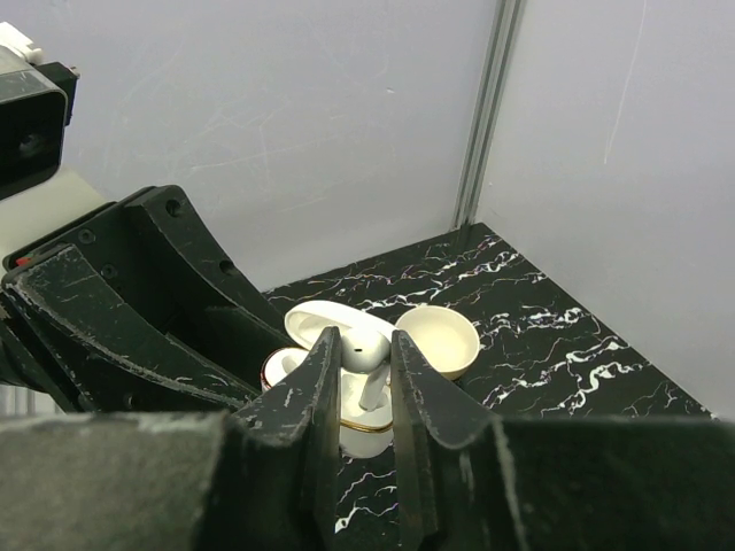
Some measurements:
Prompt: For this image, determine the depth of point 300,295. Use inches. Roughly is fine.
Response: 29 inches

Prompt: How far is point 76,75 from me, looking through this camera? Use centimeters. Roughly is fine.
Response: 16 centimeters

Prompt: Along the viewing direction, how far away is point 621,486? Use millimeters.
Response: 31 millimeters

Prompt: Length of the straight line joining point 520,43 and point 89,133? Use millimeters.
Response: 615 millimeters

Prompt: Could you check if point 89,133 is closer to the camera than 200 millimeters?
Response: no

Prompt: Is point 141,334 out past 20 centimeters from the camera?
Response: no

